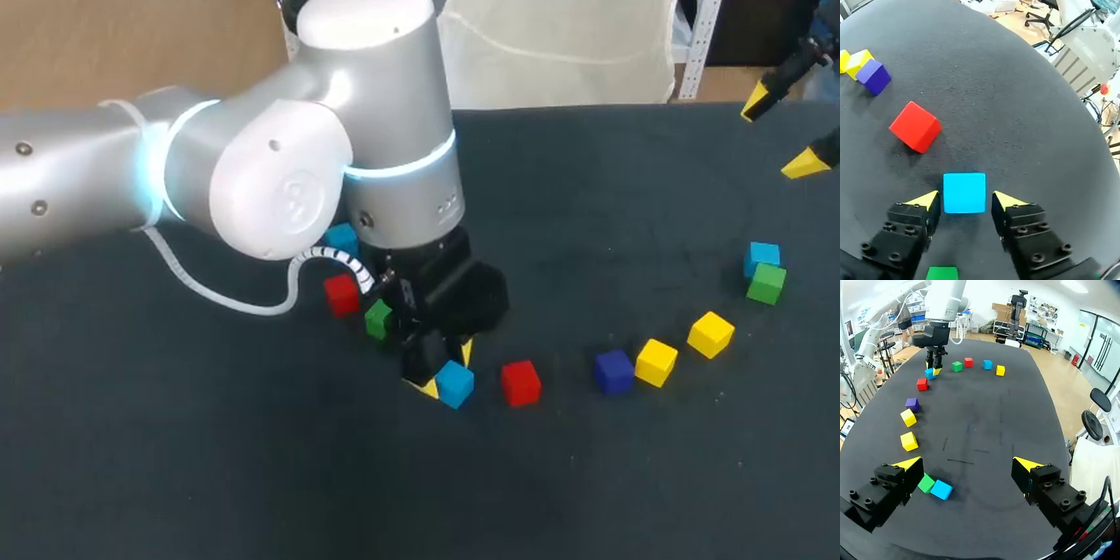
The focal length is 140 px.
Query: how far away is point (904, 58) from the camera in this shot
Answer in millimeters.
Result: 148 mm
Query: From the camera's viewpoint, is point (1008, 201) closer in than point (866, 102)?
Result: yes
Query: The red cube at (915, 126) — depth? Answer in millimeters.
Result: 101 mm
